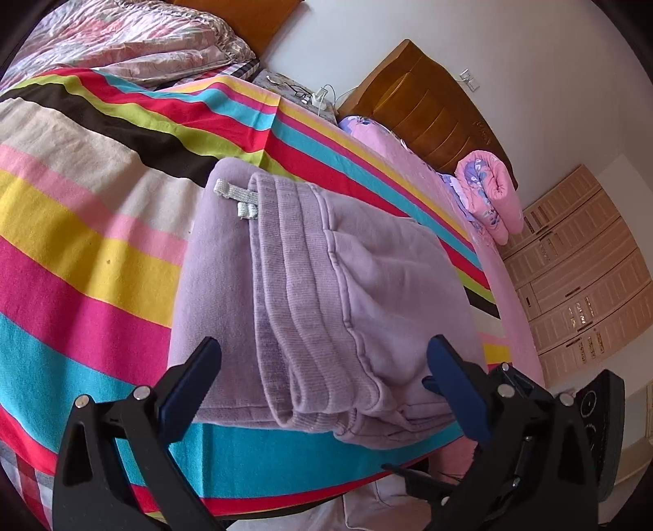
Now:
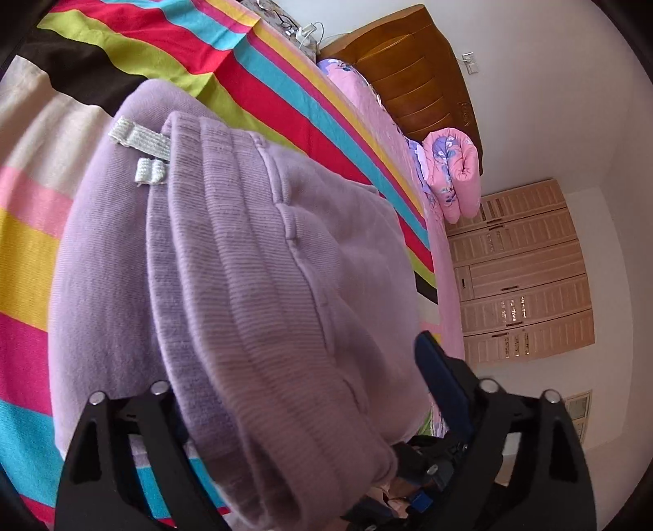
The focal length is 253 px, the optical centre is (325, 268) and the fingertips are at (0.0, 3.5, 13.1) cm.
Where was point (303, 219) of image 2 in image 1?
[342, 239]
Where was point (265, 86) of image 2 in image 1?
[303, 154]
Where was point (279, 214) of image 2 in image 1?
[325, 236]
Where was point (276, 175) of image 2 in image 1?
[325, 210]
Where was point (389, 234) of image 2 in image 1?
[430, 249]
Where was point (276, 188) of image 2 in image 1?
[325, 219]
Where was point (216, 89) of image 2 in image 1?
[270, 161]
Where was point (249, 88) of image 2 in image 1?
[292, 157]
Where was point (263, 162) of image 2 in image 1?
[317, 201]
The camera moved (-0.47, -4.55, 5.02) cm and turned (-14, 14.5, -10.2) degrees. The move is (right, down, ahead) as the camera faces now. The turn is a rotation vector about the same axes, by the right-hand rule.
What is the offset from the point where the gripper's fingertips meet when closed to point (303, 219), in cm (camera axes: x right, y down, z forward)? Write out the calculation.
Match in image 1: (342, 239)
Lens distortion: small
Corrected for the turn = (342, 239) rotated by (14, -14.5, 10.2) degrees = (288, 170)
Parallax in y = 170 - 219 = -49 px
Pixels from centre = 170 - 268 = -98 px
Depth = (focal length × move down - pixels from centre × move ahead) / parallax = (253 × (-4.55) - (-98) × 5.02) / (-49) = (-1151.15 - (-491.96)) / (-49) = -659.19 / (-49) = 13.5 cm
Right of the camera = (x - centre x) × depth / focal length = (303 - 325) × 13.5 / 253 = -1.2 cm
Down from the camera = (y - centre y) × depth / focal length = (219 - 268) × 13.5 / 253 = -2.6 cm
Offset = (right, down, depth) - fingertips = (-1.2, -2.6, 13.5) - (0.0, 3.5, 13.1) = (-1.2, -6.1, 0.4) cm
Between the fingers? no
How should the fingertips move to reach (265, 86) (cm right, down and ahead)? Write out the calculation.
Match in image 1: (303, 154)
Lens distortion: too large to triangulate
Depth ≈ 22.7 cm
Right of the camera ≈ -6.9 cm
Down from the camera ≈ -20.7 cm
Offset = (right, down, depth) - fingertips = (-6.9, -20.7, 22.7) - (0.0, 3.5, 13.1) = (-6.9, -24.2, 9.6) cm
Between the fingers? no
